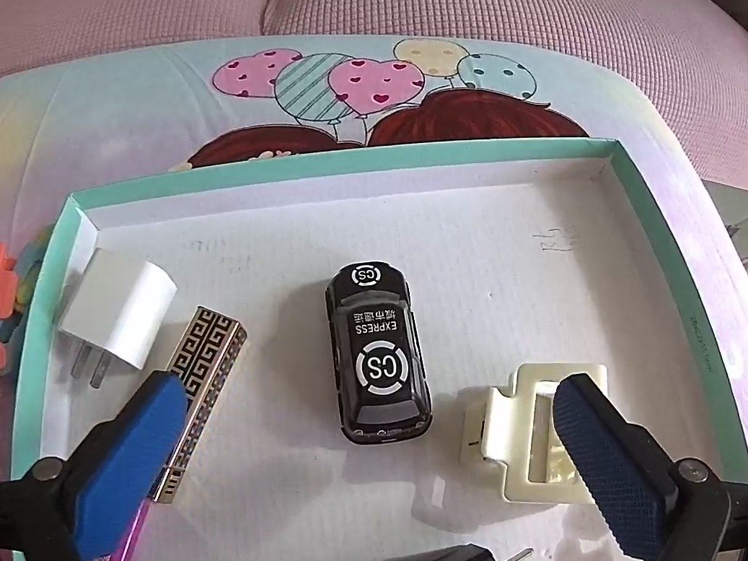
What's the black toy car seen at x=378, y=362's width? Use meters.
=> 0.030
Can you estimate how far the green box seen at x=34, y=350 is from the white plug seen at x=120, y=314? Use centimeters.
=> 5.0
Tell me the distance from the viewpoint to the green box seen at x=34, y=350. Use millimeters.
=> 149
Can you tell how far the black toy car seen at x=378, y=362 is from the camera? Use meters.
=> 0.144
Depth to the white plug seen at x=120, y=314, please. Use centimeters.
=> 15.6
